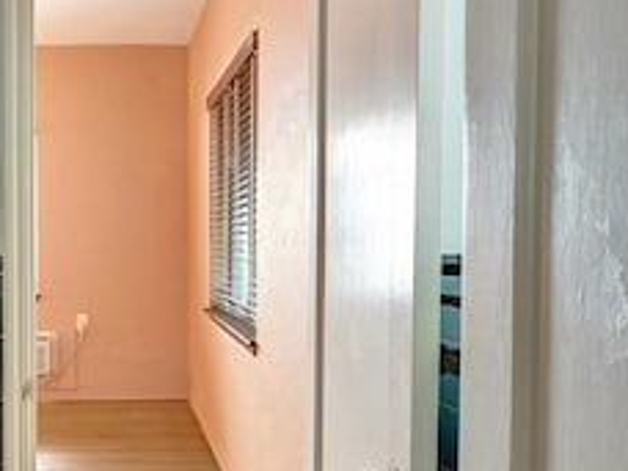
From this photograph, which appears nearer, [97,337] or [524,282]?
[524,282]

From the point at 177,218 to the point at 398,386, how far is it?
4.80 metres

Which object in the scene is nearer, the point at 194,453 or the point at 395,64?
the point at 395,64

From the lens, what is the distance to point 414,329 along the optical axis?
1.13 m

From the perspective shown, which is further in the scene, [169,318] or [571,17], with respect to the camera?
[169,318]

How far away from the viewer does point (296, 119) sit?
2666 mm

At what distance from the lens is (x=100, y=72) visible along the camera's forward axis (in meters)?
5.64

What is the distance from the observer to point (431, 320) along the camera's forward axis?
1126 mm

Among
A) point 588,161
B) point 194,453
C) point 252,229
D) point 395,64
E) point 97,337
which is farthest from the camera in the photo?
point 97,337

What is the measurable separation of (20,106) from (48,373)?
400cm

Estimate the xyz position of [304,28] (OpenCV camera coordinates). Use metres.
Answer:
(-0.05, -0.65, 2.62)

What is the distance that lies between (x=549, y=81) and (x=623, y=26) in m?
0.10

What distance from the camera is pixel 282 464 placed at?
2.83 meters

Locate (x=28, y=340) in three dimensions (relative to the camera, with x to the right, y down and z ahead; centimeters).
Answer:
(-71, 26, 188)

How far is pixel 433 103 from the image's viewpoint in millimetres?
1096

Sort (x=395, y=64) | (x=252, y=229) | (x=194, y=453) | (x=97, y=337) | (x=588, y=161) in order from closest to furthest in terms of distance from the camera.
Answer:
(x=588, y=161) < (x=395, y=64) < (x=252, y=229) < (x=194, y=453) < (x=97, y=337)

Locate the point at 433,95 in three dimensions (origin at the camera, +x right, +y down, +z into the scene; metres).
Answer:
(0.14, -0.18, 1.10)

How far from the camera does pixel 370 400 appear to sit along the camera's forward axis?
1.36 metres

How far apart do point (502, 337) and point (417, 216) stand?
1.13 feet

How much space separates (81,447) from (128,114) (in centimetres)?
248

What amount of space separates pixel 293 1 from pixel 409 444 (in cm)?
197

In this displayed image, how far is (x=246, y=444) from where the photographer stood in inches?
141

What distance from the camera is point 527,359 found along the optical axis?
77 cm
